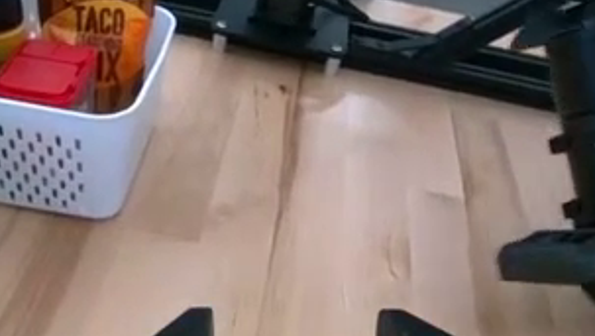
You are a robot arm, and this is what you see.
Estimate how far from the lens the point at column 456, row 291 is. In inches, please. ~16.3in
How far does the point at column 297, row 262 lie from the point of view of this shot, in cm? ~40.3cm
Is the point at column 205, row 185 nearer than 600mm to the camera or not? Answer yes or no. Yes
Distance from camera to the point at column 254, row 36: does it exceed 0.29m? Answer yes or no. Yes
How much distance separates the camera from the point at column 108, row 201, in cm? ~38.5cm
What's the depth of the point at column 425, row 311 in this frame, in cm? ~39.4cm
